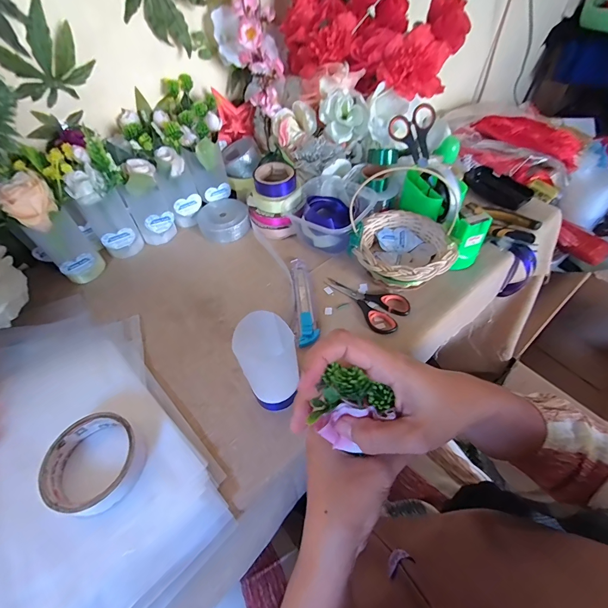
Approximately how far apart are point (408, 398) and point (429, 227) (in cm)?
31.6

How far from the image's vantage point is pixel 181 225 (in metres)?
0.56

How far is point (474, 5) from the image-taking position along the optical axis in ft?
3.37

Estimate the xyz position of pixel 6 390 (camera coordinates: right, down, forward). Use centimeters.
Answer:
(-34.6, 10.0, 39.0)

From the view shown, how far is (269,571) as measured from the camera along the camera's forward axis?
0.38 metres

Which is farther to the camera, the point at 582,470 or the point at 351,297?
the point at 351,297

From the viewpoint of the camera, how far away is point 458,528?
1.059 ft

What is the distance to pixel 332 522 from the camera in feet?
0.72

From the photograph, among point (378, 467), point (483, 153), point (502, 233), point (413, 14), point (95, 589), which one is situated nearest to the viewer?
point (378, 467)

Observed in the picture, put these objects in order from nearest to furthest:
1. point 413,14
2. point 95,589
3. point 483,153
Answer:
point 95,589 < point 413,14 < point 483,153

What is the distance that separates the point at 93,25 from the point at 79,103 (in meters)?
0.10

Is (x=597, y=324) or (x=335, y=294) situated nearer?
(x=335, y=294)

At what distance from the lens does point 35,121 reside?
0.44 m

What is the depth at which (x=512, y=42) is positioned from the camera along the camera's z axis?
3.344 feet

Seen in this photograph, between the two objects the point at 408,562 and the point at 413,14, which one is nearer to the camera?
the point at 408,562

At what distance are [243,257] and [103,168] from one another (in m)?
0.21

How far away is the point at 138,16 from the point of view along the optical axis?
451mm

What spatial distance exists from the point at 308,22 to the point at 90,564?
0.69m

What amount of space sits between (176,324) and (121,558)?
9.73 inches

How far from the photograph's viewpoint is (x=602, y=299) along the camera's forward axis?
2.586ft

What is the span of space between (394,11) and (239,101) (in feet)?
0.93

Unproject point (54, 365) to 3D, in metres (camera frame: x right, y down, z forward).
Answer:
(-0.302, 0.075, 0.406)

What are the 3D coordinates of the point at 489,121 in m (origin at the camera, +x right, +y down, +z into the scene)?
(0.520, -0.514, 0.942)
